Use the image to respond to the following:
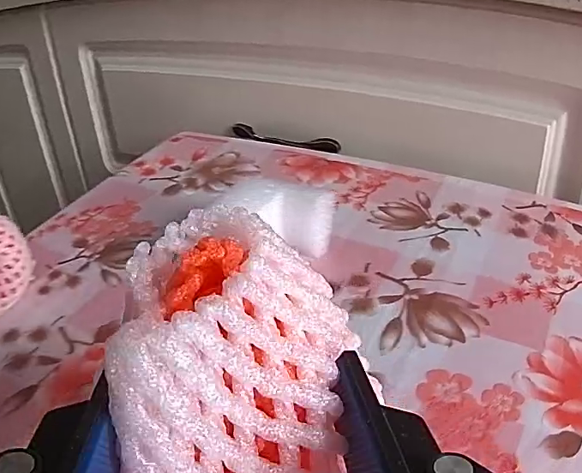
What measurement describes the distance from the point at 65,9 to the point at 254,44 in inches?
11.61

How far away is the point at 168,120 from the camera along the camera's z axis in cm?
63.6

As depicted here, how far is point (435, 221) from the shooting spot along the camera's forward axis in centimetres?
40.4

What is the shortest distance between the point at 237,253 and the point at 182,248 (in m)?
0.01

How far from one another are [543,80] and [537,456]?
0.30 m

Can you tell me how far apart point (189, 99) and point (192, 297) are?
0.53 metres

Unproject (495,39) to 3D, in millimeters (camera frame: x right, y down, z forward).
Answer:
(173, -162, 398)

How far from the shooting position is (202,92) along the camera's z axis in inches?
23.12

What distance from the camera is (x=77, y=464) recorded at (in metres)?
0.07

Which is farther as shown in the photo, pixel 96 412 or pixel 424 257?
pixel 424 257

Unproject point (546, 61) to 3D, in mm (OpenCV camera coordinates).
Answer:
(214, -143, 385)

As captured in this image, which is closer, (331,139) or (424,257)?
(424,257)

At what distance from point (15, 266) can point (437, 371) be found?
273 mm

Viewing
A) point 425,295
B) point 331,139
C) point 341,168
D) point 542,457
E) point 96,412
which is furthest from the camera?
point 331,139

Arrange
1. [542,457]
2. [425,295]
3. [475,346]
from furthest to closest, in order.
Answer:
1. [425,295]
2. [475,346]
3. [542,457]

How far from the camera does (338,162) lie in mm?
494

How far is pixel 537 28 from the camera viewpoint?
0.37m

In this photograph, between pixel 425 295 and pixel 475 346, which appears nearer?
pixel 475 346

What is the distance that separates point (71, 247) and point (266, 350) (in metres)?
0.34

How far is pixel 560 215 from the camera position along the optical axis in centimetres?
40.1

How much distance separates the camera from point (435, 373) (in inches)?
11.06

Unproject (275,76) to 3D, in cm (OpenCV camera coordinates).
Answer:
(-1.4, -16.5, 53.0)

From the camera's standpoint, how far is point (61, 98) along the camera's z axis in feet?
2.36
